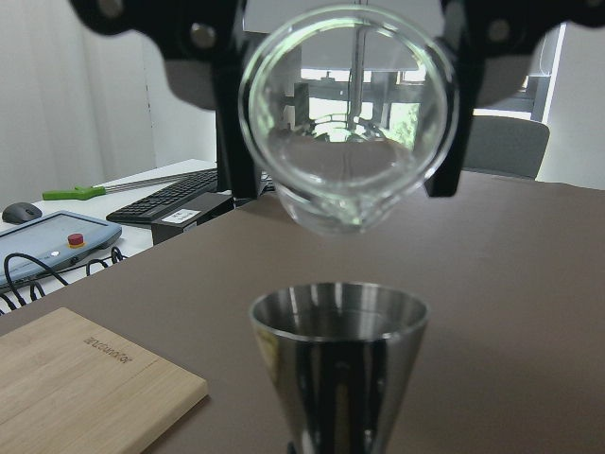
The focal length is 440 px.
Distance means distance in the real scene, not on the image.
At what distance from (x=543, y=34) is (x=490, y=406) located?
39.7cm

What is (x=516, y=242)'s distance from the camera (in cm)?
76.8

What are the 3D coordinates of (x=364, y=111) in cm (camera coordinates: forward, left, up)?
(10.4, -1.4, 2.8)

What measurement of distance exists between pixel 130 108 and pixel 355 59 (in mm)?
2407

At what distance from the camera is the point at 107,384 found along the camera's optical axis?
412mm

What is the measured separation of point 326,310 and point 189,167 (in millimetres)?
1518

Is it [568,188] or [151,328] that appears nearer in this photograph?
[151,328]

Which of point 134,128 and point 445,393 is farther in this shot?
point 134,128

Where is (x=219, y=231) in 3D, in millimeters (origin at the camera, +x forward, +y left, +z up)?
(801, 152, -3)

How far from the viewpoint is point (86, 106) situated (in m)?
2.328

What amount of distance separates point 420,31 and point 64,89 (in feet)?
8.693

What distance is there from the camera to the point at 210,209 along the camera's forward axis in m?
1.010

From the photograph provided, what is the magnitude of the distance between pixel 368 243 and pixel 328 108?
668 millimetres

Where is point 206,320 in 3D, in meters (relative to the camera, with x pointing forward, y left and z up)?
(0.541, 0.119, -0.112)

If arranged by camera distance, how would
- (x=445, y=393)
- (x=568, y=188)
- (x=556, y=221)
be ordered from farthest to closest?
(x=568, y=188)
(x=556, y=221)
(x=445, y=393)

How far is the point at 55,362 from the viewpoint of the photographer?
0.439 metres

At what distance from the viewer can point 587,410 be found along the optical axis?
410 millimetres

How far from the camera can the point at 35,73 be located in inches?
92.34

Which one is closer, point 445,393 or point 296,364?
point 296,364

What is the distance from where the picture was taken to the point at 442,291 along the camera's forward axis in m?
0.611

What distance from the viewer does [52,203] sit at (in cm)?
120.9

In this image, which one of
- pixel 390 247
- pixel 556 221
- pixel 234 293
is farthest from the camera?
pixel 556 221

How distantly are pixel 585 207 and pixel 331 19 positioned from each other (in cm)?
104.2
